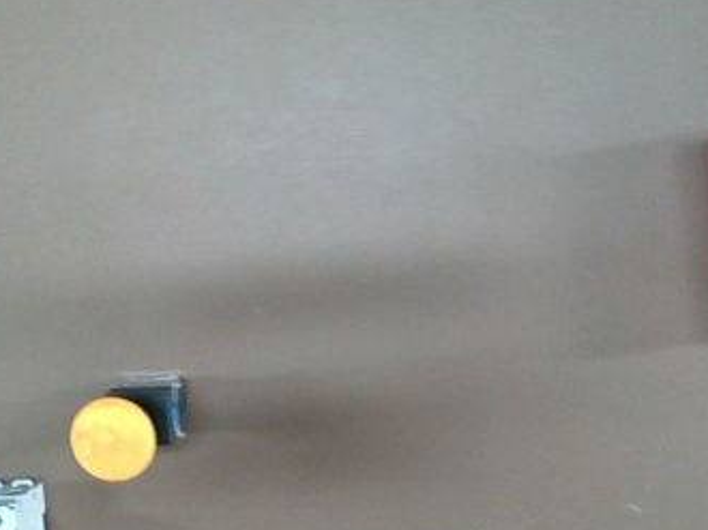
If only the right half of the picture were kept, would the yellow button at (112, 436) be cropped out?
yes
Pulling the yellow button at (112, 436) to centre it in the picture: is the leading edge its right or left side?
right
